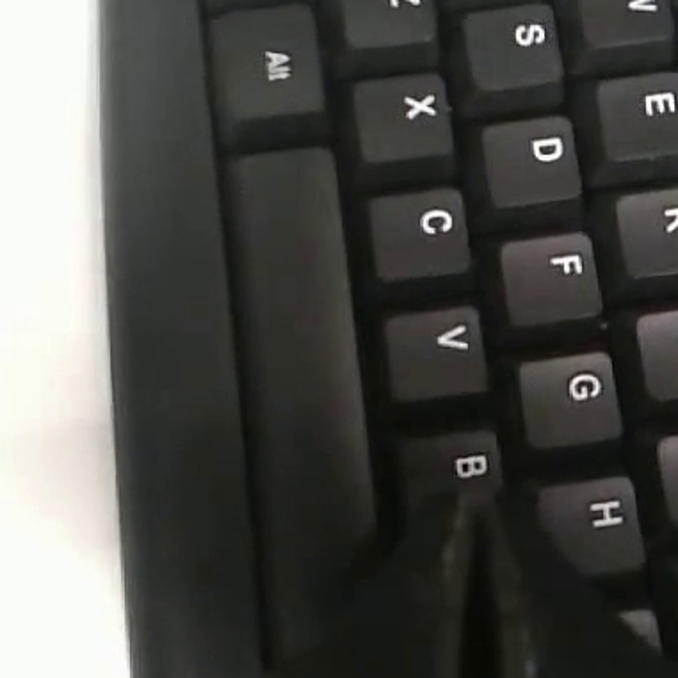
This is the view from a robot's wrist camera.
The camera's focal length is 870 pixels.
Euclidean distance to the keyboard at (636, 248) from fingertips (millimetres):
58
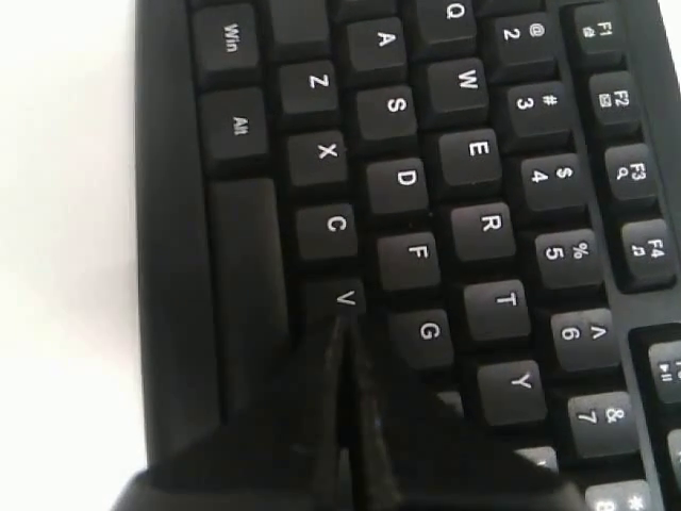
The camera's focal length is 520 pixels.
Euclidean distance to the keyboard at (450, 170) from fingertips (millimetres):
57
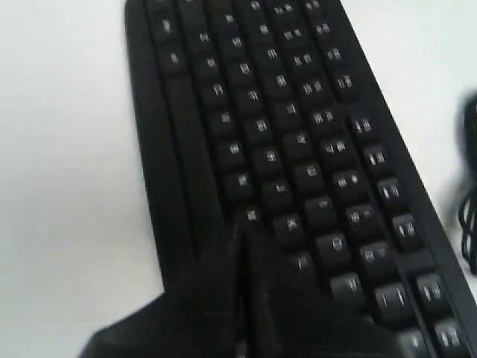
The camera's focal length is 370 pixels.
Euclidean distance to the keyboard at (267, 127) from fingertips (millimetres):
105
